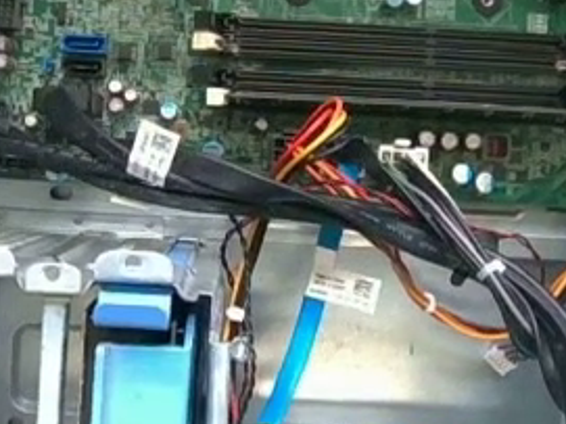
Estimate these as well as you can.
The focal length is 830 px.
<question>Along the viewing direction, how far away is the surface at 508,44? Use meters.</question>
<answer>Roughly 0.323 m.</answer>
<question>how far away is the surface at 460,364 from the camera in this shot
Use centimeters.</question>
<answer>Roughly 35.3 cm from the viewpoint.</answer>
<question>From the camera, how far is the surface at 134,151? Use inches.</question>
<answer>That's 9.9 in.</answer>
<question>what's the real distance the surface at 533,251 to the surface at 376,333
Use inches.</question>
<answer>I'd say 3.0 in.</answer>
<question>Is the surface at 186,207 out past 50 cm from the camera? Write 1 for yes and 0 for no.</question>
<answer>0</answer>
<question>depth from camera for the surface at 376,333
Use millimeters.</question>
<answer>About 350 mm from the camera.</answer>
